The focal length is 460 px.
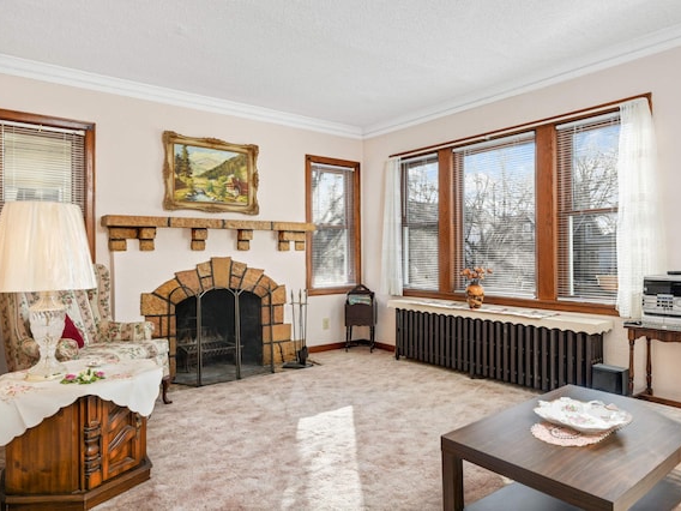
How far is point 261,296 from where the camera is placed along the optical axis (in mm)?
5113

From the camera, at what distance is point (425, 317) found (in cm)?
494

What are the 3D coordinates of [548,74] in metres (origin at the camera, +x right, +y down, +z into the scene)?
(1.84, -1.59, 4.06)

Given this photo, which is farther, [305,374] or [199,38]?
[305,374]

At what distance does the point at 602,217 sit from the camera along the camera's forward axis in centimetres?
380

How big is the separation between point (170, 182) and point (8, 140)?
1.29 meters

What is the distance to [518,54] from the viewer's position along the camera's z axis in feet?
12.1

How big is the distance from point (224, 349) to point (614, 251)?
3827 millimetres

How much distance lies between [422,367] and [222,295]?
2.27m

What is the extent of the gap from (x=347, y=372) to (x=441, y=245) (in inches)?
67.6

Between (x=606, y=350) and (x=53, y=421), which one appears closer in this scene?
(x=53, y=421)

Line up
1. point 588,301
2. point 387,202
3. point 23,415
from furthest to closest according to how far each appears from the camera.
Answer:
point 387,202 → point 588,301 → point 23,415

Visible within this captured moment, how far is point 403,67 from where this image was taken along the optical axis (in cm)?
396

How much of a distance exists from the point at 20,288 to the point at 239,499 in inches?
56.0

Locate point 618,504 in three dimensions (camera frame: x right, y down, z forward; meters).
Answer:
(0.86, 0.77, 1.42)

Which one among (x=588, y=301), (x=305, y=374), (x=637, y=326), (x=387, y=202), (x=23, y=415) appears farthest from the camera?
(x=387, y=202)

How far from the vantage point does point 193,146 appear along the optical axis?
4681mm

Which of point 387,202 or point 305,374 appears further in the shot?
point 387,202

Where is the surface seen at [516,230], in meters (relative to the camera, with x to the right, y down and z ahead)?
(1.69, -0.24, 4.42)

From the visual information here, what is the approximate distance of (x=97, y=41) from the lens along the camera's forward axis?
348 centimetres

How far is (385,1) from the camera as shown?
9.53ft

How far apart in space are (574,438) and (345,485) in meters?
1.16

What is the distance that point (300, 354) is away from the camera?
199 inches
